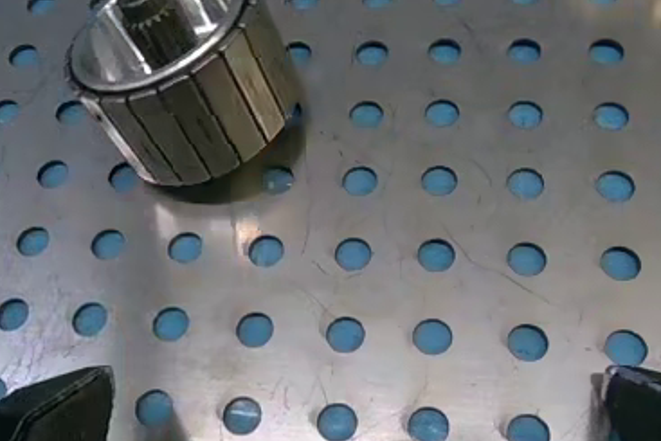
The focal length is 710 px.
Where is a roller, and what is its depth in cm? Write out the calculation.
Pixel: (184, 67)
Endpoints: (107, 132), (269, 14)
Size in pixels = √((269 − 107)² + (132 − 14)²) = 200 px
Physical size ≈ 3.5 cm
Distance from the camera = focal length × physical size / size in pixels = 710 × 3.5 / 200 = 12.4 cm
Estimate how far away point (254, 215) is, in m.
0.132
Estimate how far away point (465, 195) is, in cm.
12.7
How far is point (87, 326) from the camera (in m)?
0.128
